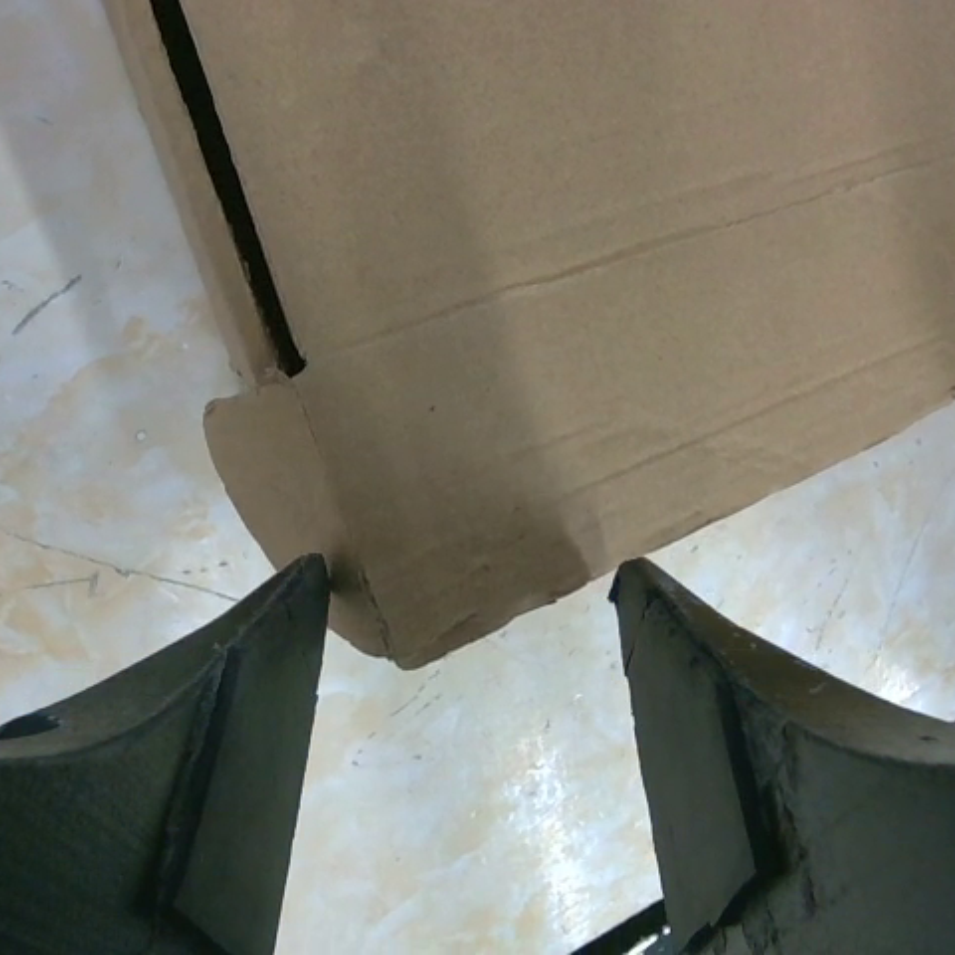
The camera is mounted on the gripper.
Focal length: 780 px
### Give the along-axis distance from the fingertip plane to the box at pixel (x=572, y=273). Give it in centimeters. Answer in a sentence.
Looking down the gripper's axis, the fingertips are behind the box at pixel (x=572, y=273) by 4.4 centimeters.

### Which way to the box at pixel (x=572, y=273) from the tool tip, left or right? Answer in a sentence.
Relative to the end effector, the box at pixel (x=572, y=273) falls on the right.

